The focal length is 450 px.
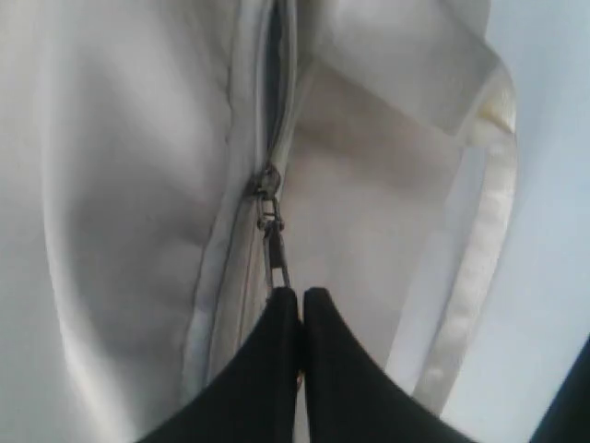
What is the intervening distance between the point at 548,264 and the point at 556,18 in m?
0.14

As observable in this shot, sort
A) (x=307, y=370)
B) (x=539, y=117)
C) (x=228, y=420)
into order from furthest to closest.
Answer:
(x=539, y=117)
(x=307, y=370)
(x=228, y=420)

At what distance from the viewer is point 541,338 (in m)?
0.27

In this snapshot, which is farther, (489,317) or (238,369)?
(489,317)

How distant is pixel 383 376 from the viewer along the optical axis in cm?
7.8

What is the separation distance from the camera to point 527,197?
27.1 cm

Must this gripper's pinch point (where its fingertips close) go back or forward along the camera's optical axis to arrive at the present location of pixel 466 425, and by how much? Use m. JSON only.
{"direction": "forward", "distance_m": 0.154}

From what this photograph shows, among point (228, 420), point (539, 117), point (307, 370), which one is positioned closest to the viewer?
point (228, 420)

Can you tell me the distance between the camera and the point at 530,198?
0.27 metres

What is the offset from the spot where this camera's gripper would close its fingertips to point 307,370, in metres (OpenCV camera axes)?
(0.001, 0.003, -0.026)

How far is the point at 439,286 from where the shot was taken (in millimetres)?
270

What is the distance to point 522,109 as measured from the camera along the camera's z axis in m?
0.27

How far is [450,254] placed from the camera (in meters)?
0.27

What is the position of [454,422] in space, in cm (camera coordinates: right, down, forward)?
(9.6, 13.2, 27.5)

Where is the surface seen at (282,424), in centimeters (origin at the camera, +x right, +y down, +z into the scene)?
(-0.2, 3.2, 6.6)

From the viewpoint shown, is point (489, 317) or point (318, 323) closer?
point (318, 323)

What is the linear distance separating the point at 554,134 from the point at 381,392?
9.91 inches

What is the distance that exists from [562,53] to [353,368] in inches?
10.52

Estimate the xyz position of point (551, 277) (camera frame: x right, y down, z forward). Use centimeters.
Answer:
(15.3, 4.5, 27.1)

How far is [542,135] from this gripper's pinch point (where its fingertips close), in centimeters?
21.9

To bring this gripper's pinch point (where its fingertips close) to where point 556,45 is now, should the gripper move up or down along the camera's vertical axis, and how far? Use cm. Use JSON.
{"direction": "up", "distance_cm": 12.3}

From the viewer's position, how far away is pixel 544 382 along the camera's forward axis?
0.27m

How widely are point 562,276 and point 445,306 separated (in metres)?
0.07

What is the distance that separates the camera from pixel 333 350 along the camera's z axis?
0.09 m

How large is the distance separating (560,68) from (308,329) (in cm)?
25.4
